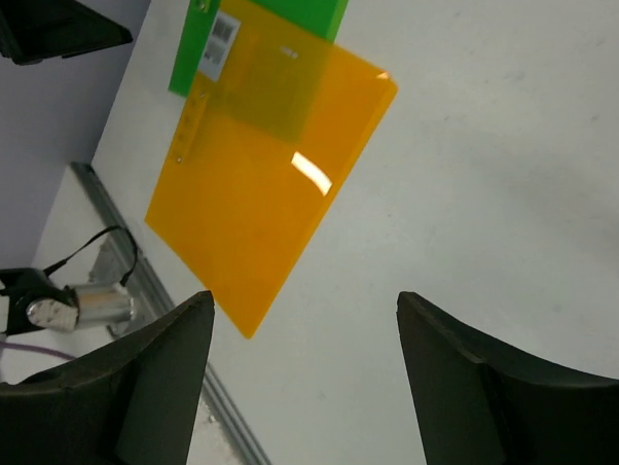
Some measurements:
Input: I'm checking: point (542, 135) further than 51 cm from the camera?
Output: Nope
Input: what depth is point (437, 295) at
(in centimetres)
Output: 33.0
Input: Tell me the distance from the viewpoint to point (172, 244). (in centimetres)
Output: 55.0
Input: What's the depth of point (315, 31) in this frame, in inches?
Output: 15.9
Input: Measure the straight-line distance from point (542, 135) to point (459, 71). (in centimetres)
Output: 8.3
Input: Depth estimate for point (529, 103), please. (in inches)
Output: 11.4
